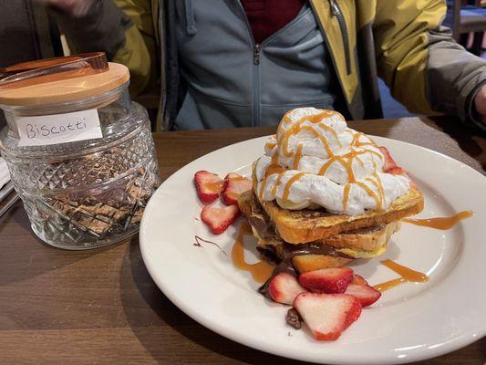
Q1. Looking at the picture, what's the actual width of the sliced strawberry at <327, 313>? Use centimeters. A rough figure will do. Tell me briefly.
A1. 4 cm, roughly.

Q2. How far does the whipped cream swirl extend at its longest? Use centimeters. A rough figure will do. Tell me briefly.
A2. About 11 cm, I think.

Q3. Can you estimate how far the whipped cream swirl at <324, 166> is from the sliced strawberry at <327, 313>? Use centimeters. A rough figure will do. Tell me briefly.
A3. Looks like 11 cm.

